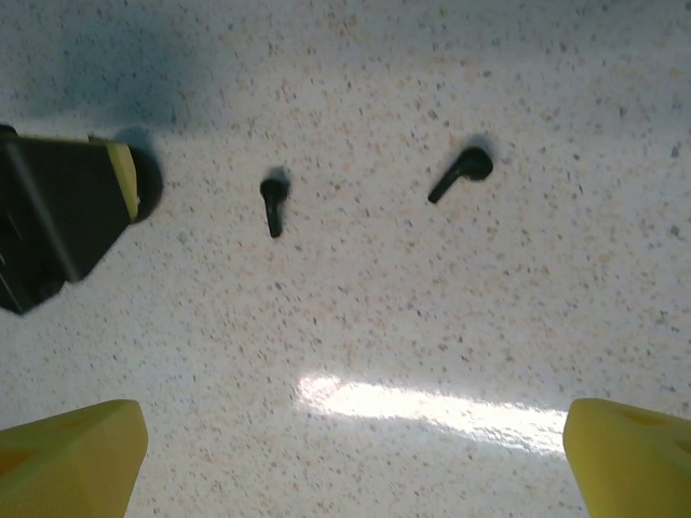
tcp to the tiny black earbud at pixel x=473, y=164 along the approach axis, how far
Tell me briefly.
Roughly 11.6 cm.
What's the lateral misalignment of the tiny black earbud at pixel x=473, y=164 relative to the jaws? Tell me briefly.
Something like 5.3 cm to the right.
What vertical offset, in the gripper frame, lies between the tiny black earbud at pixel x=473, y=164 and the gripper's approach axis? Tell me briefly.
A correction of 2.9 cm up.
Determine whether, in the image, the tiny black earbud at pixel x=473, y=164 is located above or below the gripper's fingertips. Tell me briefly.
The tiny black earbud at pixel x=473, y=164 appears above the gripper's fingertips in the image.
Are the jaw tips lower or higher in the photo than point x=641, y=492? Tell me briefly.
In the photo, the jaw tips appear higher than point x=641, y=492.
